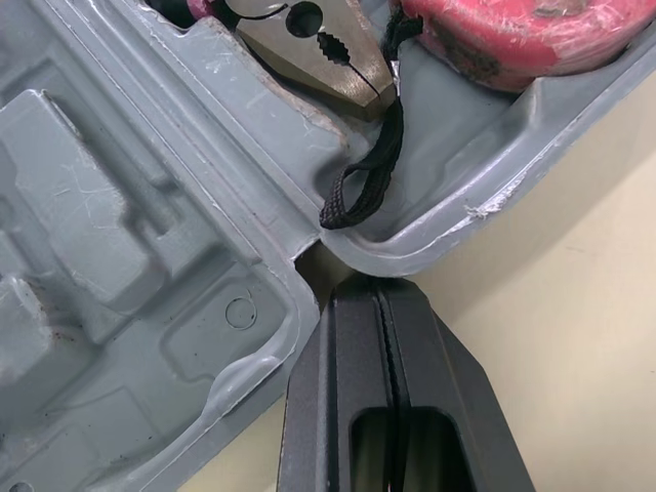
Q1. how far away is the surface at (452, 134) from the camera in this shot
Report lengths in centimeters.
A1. 9.8 centimeters.

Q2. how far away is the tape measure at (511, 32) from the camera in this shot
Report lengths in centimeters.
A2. 8.5 centimeters.

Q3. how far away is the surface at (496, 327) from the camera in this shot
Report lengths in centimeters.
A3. 9.7 centimeters.

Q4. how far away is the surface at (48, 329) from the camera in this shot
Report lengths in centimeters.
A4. 9.3 centimeters.

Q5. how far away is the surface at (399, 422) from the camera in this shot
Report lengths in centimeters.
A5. 5.9 centimeters.

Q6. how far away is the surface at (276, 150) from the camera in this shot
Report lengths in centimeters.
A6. 9.4 centimeters.

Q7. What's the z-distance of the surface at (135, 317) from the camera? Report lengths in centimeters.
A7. 9.8 centimeters.

